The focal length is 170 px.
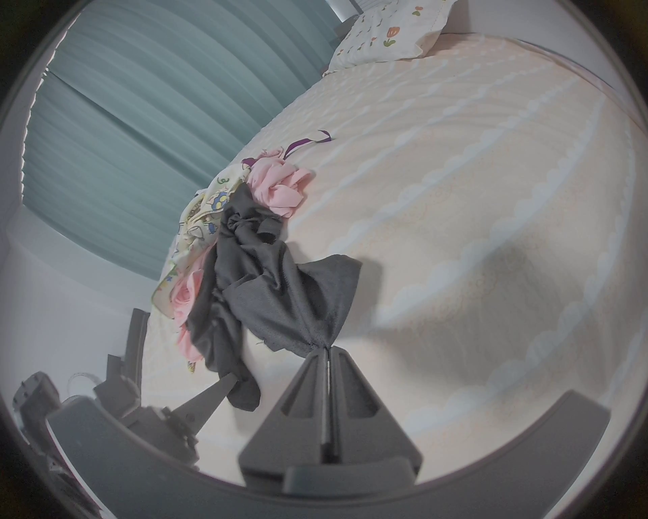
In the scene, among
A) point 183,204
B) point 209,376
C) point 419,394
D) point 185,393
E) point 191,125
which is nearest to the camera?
point 419,394

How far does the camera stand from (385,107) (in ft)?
0.742

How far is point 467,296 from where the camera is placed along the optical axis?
9.1cm

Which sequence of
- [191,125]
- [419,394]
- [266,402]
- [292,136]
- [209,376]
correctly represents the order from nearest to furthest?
[419,394], [266,402], [209,376], [292,136], [191,125]

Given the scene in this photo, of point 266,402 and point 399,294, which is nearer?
point 399,294

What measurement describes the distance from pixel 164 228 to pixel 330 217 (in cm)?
203.1

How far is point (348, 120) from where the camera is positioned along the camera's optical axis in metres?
0.271

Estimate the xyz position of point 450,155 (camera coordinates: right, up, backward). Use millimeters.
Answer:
(124, 102, -132)

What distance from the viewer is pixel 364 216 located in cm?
16.5

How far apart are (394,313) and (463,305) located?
0.154 feet

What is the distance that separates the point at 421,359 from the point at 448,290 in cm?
4.8

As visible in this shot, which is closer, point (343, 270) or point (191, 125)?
point (343, 270)

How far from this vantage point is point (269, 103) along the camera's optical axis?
3.146 feet

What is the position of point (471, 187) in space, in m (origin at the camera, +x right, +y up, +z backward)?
(0.123, 0.060, -0.111)

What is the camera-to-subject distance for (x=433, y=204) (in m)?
0.128

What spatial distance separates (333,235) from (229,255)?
126mm

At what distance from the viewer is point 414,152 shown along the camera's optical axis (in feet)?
0.522

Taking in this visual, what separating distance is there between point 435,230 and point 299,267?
0.113 m

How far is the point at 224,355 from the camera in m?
0.168

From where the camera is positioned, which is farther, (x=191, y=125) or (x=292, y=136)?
(x=191, y=125)

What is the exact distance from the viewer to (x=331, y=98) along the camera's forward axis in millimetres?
390

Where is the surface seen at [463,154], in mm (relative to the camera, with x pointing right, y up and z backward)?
(134, 100, -124)

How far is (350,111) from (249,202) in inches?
10.96
